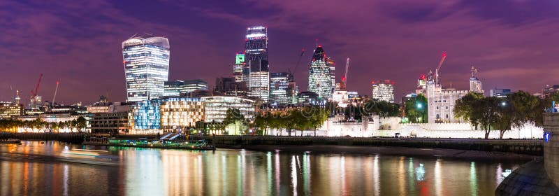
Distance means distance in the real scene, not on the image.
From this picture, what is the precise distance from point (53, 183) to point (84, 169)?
50.6 ft

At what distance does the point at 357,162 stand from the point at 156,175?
2973cm

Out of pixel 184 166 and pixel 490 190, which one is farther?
pixel 184 166

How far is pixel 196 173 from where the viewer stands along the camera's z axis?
2450 inches

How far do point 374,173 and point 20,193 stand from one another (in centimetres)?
3766

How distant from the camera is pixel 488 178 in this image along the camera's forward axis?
5384cm

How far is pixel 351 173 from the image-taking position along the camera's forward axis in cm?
6034

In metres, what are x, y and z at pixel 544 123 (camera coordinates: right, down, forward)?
(15.94, 1.53, 30.34)

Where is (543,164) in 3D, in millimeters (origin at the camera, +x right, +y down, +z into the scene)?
(16297, 4069, 31109)

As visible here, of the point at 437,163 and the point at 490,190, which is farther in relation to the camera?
the point at 437,163

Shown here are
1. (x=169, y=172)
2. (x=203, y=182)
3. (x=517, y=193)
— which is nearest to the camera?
(x=517, y=193)

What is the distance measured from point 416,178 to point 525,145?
113 feet

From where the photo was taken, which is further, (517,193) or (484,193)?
(484,193)

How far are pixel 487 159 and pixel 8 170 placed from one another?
6736 centimetres

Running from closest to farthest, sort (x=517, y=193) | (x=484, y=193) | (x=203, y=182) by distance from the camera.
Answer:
1. (x=517, y=193)
2. (x=484, y=193)
3. (x=203, y=182)

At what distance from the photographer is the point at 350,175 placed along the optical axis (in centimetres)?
5838

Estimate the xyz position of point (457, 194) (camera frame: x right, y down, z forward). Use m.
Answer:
(15.60, 8.49, 44.28)

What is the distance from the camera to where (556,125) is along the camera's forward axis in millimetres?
28906

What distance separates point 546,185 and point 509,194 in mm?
3908

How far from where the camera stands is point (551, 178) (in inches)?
1136

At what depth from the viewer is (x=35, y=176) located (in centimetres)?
6038

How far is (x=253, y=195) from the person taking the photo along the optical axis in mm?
45156

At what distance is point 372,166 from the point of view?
6731 centimetres
